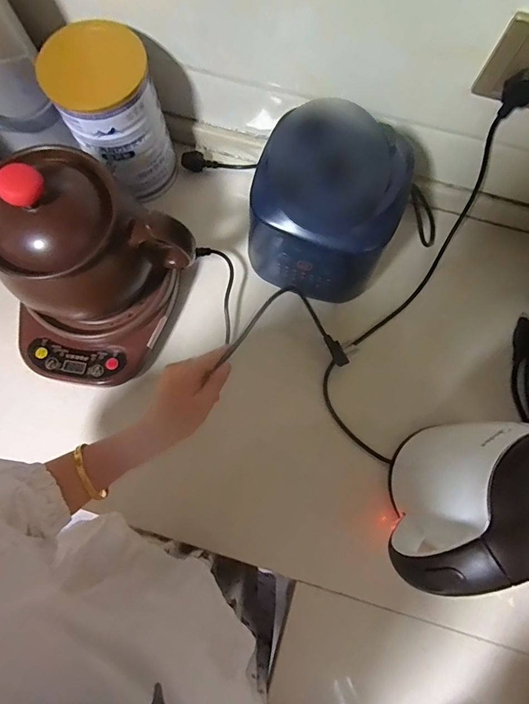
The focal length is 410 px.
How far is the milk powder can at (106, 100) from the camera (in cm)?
57.3
